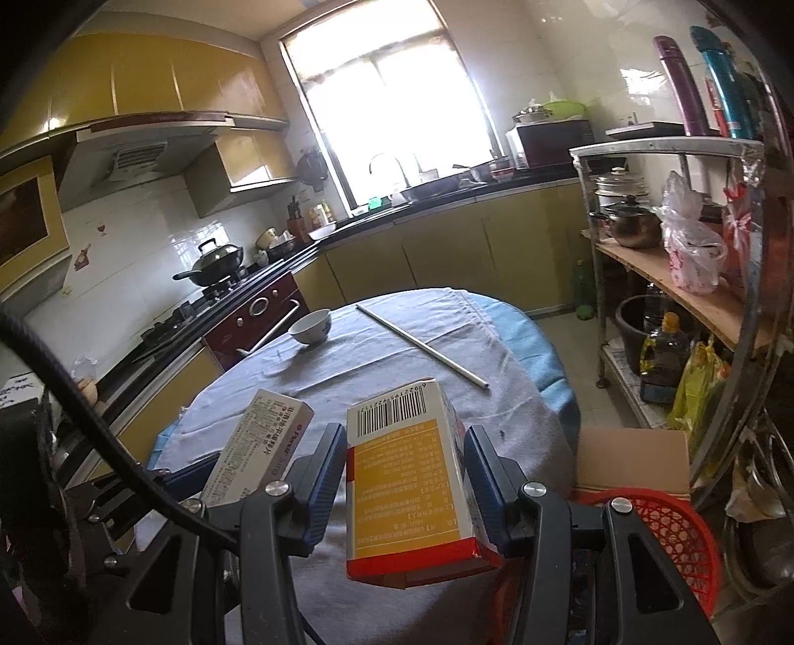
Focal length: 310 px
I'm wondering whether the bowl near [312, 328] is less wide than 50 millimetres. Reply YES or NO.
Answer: NO
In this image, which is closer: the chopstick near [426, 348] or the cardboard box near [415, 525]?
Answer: That's the cardboard box.
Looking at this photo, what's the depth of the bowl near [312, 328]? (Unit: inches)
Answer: Around 26.9 inches.
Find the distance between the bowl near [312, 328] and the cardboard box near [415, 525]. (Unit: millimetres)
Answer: About 646 millimetres.
